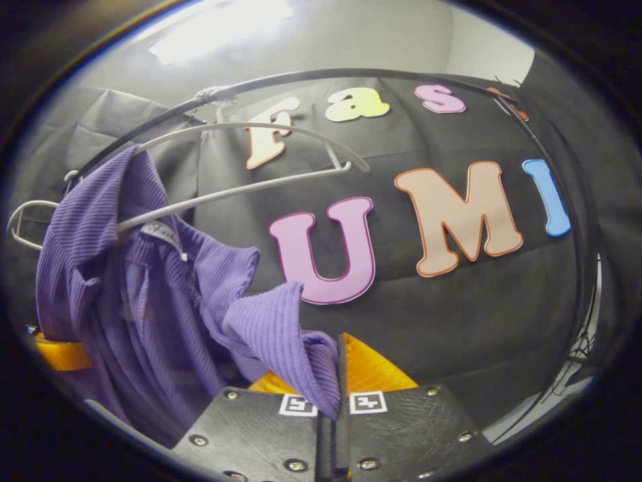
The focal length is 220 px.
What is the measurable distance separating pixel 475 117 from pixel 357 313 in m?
0.847

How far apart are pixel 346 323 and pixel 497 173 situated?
63.6 cm

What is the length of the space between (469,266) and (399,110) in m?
0.602

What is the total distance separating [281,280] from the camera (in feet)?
1.802

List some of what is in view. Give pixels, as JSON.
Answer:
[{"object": "white hanger", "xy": [251, 187]}]

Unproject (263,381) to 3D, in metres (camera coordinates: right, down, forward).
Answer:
(-0.029, 0.076, 0.079)

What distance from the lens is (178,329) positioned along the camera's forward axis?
5.62 inches

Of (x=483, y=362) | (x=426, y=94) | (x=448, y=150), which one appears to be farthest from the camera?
(x=426, y=94)

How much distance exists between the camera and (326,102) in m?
0.661

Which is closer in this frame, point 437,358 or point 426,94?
point 437,358

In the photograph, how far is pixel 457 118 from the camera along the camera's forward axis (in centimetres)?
50.9

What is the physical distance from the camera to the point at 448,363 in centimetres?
39.8

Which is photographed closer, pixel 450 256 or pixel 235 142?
pixel 450 256

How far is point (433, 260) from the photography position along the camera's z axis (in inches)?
18.25

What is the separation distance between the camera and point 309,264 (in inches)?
21.58

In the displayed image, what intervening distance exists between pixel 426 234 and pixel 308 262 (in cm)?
30.9

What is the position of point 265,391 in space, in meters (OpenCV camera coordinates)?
(-0.026, 0.076, 0.072)

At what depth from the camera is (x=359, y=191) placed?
54.3cm
